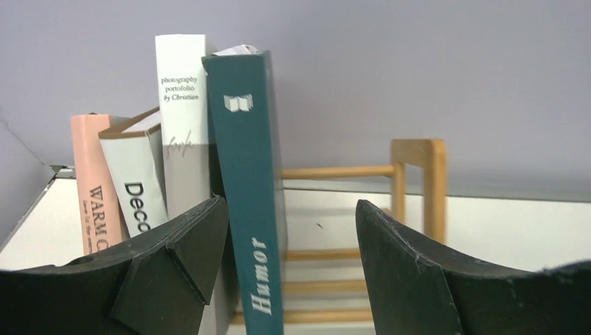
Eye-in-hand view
> If you tore the picture into two strips with a vertical tear separating the teal book at (240, 94) from the thick white book at (129, 139), which strip would the teal book at (240, 94) be on, the right or left strip?
Right.
> After a 180-degree roll of the camera about its lens axis, is the thick white book at (129, 139) pictured to the left or right of the teal book at (240, 94)?
Right.
